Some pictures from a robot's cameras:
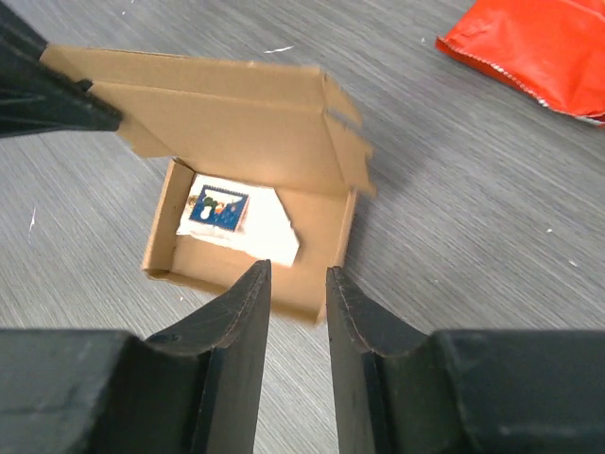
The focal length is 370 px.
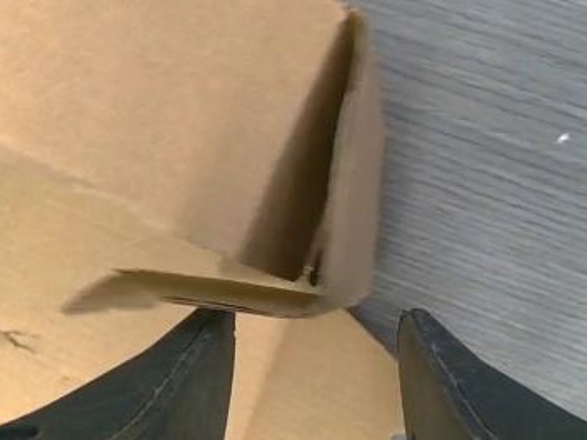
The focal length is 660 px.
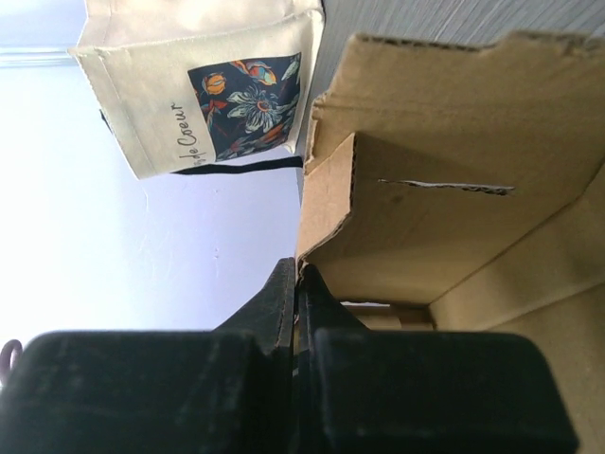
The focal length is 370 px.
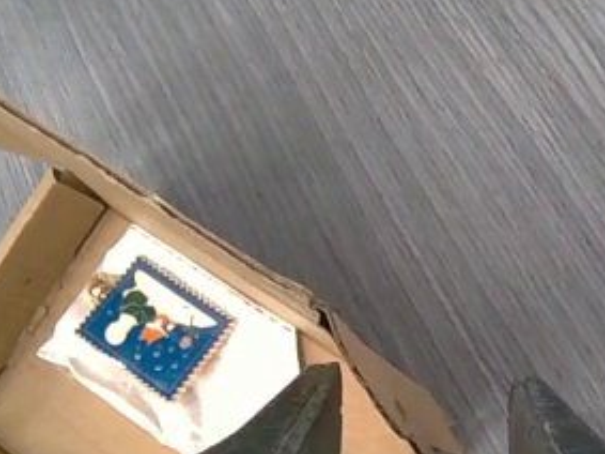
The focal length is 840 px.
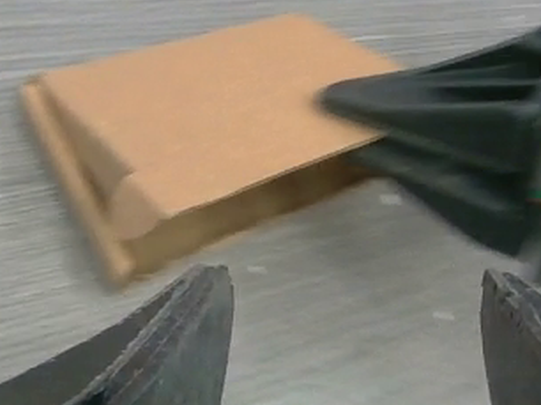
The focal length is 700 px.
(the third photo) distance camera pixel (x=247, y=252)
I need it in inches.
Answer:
about 28.3 inches
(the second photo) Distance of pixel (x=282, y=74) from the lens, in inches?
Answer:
about 4.6 inches
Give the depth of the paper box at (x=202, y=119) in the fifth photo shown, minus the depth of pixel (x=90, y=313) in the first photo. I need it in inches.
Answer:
-2.6 inches
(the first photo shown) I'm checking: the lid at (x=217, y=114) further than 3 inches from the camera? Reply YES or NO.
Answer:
YES
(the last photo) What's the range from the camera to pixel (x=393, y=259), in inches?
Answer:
about 12.9 inches
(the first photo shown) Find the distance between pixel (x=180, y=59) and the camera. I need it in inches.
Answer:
about 5.8 inches
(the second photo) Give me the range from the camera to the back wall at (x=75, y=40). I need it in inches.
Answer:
about 4.8 inches
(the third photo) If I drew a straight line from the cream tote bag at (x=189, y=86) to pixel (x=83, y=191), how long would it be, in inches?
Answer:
about 16.1 inches
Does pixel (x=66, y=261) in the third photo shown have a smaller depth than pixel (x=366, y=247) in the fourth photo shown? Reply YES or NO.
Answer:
NO
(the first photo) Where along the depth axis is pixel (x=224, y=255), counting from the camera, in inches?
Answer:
about 10.7 inches
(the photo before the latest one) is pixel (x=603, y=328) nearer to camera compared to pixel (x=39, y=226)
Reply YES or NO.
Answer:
YES
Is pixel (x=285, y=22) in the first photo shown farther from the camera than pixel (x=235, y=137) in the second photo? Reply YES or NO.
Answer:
YES
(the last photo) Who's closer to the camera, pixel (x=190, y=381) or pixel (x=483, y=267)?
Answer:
pixel (x=190, y=381)
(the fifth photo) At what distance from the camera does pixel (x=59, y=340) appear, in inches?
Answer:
about 10.5 inches
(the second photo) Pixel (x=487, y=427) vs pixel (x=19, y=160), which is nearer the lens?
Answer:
pixel (x=487, y=427)
